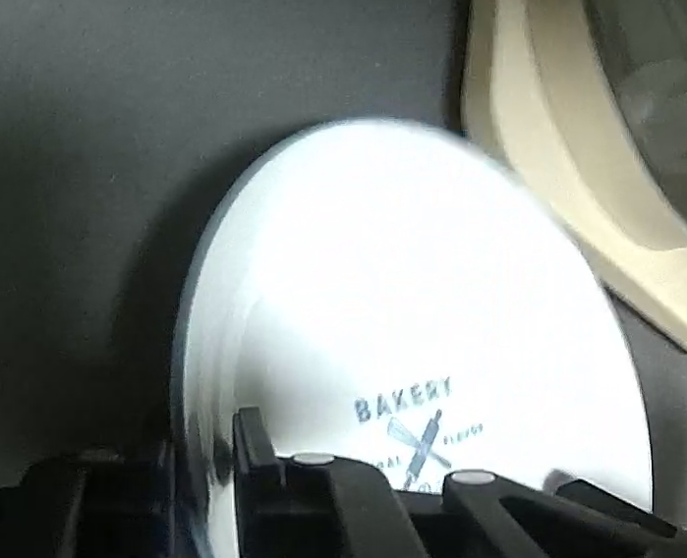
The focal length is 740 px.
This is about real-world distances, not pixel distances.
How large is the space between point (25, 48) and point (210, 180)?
0.202 feet

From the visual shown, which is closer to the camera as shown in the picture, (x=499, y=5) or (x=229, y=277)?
(x=229, y=277)

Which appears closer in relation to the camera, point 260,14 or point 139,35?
point 139,35

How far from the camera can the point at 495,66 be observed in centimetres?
24.7

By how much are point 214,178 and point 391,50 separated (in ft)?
0.295

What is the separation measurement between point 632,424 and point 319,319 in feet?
0.396

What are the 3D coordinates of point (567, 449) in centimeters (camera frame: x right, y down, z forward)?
(7.4, 5.5, 22.8)

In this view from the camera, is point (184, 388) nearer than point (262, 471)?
No

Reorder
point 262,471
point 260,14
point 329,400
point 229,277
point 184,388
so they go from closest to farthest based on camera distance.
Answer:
point 262,471 < point 184,388 < point 229,277 < point 329,400 < point 260,14

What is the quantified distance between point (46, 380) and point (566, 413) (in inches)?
6.26

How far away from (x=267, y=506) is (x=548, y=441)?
146 millimetres

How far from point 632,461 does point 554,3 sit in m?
0.164

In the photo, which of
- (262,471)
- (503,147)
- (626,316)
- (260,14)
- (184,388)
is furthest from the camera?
(626,316)

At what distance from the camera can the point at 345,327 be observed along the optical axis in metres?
0.193

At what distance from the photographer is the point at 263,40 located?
21.5cm

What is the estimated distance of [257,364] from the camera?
6.79 inches

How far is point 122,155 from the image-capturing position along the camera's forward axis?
18.1cm

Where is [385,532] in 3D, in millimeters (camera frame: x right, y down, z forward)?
(6, 30, 83)

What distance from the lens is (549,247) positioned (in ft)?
0.743

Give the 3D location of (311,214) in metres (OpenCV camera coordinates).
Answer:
(-0.008, -0.016, 0.183)

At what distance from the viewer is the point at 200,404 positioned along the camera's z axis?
0.480 ft

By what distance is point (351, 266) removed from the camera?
0.194m

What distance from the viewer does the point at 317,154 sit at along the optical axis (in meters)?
0.179
